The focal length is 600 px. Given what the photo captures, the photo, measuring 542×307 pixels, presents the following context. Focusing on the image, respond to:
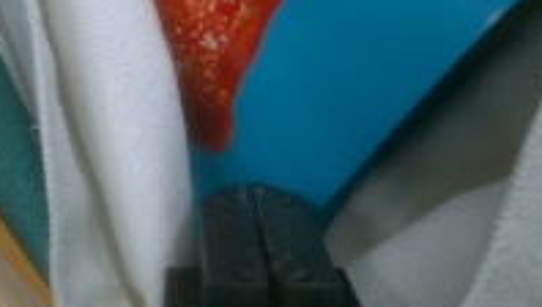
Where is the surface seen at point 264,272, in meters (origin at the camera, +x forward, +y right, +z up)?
(0.079, -0.001, -0.016)

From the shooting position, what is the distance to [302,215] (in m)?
0.091

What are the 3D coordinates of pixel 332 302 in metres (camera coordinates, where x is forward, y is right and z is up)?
(0.076, 0.008, -0.019)

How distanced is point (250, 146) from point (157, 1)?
2.6cm

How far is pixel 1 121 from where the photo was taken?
114 mm

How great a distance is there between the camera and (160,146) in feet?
0.287

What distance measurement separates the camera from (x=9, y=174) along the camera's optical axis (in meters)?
0.100

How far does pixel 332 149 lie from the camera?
9.7cm

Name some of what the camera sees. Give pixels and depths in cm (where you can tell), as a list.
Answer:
- white fabric (108, 72): 8.3 cm
- packet (379, 17)

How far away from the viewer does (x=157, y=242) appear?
9.0 centimetres

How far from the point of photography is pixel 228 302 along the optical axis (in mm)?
76

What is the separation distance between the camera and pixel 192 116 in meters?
0.094
